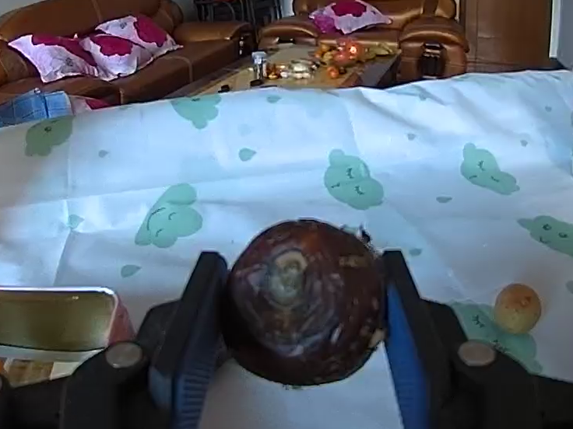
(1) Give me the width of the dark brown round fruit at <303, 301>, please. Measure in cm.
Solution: I'd put it at 3.6 cm.
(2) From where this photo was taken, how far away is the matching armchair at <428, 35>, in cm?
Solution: I'd estimate 325.3 cm.
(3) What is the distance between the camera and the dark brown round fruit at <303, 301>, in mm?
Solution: It's roughly 98 mm from the lens.
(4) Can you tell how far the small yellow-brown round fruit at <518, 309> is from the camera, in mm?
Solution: I'd estimate 211 mm.
